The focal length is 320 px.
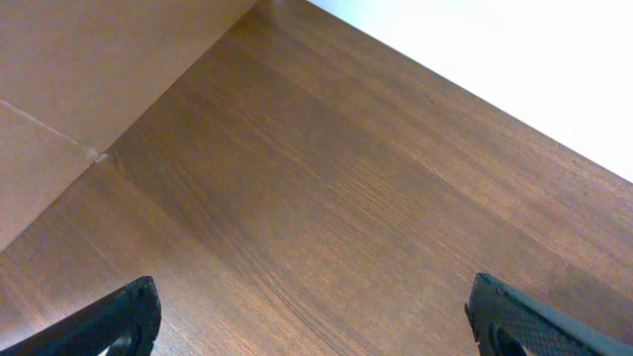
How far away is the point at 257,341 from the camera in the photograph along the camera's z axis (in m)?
0.402

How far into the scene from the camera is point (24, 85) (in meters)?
0.359

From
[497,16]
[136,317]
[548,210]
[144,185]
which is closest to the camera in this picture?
[136,317]

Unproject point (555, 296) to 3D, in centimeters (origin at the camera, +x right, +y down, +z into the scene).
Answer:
(29.9, 14.8, 40.0)

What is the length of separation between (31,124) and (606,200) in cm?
75.4

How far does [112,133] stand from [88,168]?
67 mm

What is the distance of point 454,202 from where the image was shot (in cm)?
44.6

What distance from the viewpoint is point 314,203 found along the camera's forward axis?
0.456 metres

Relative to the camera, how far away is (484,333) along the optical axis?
87mm

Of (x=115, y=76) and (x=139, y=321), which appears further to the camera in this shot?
(x=115, y=76)

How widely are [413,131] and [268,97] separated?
0.767 ft

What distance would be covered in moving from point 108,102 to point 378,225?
42.2cm

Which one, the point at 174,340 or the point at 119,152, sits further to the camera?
the point at 119,152

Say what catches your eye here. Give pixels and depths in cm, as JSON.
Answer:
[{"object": "brown panel", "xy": [59, 79], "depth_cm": 38.5}]

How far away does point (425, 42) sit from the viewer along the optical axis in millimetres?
483

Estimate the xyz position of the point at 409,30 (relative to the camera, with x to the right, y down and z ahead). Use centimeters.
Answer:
(14.0, -22.5, 48.4)

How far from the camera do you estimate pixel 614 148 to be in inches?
16.46

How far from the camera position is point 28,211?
45.5 cm
